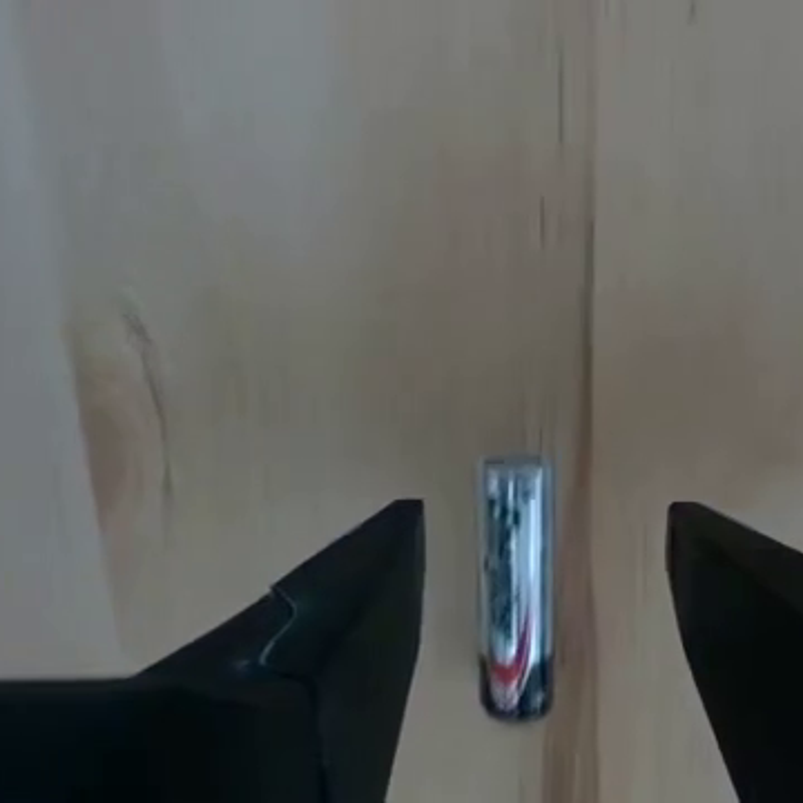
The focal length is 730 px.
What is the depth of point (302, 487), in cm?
13.3
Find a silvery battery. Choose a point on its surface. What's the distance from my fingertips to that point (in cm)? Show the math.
Where the fingertips would meet: at (544, 530), depth: about 10.9 cm
Silvery battery: at (514, 585), depth: about 12.6 cm
Ahead = object depth - fingertip depth = 12.6 - 10.9 = 1.7 cm
Right of the fingertips: about -0.4 cm
Down from the fingertips: about 1.3 cm
Straight-line distance = sqrt(ahead^2 + right^2 + down^2) = sqrt(1.7^2 + (-0.4)^2 + 1.3^2) = 2.2 cm
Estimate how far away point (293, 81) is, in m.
0.117
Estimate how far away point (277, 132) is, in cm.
11.9
